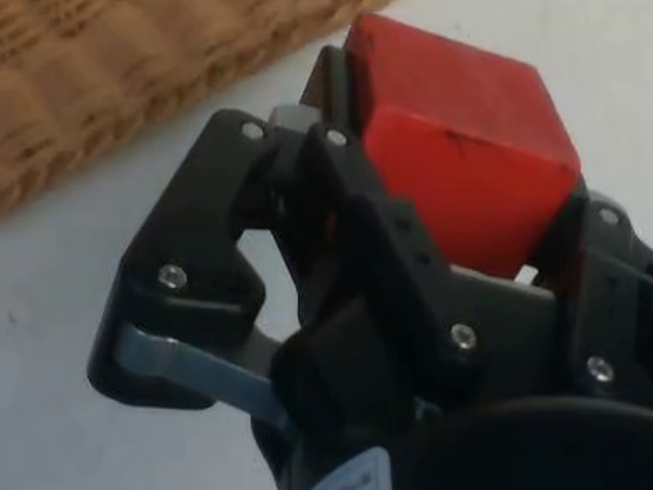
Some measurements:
camera range to the basket at (24, 21):
14.8 inches.
the cube at (458, 157) z distance from camera:
8.1 inches.
range to the spot at pixel (367, 226):
6.4 inches.
farthest of the spot at pixel (605, 472) and the spot at pixel (527, 320):
The spot at pixel (527, 320).
the basket at (24, 21) → the spot at pixel (253, 106) length:
3.6 inches.
